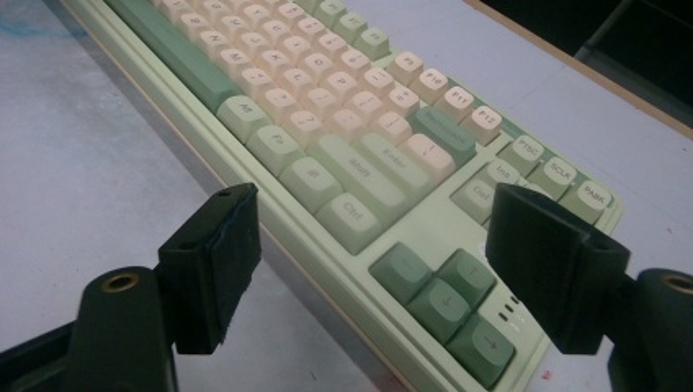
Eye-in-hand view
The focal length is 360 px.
Measured along the camera's axes, the move that sends the keyboard at <316, 113> to where the green space bar at <205, 79> is comes to 5.3 cm to the left, 1.5 cm up and 0.7 cm back.
The Ctrl key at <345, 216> lies, in relation to the green space bar, on the right side of it in the image.
Vertical direction of the Ctrl key from the keyboard at <316, 113> in the frame: down
